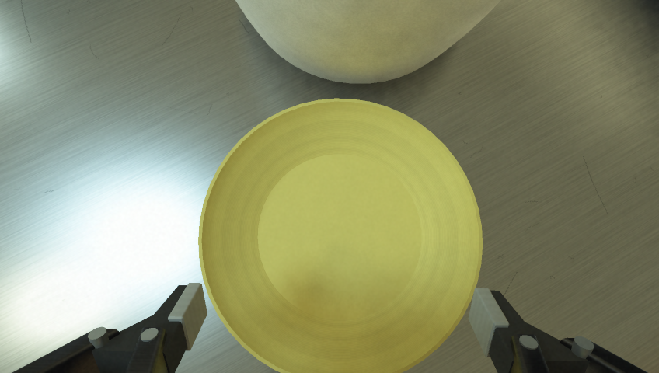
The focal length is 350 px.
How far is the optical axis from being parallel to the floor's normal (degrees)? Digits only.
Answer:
9
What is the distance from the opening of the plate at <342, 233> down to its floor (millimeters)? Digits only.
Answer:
17
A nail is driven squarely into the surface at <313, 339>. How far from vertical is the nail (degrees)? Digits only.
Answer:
28
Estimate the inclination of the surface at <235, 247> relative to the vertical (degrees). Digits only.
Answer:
62
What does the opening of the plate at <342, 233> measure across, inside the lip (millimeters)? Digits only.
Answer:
147
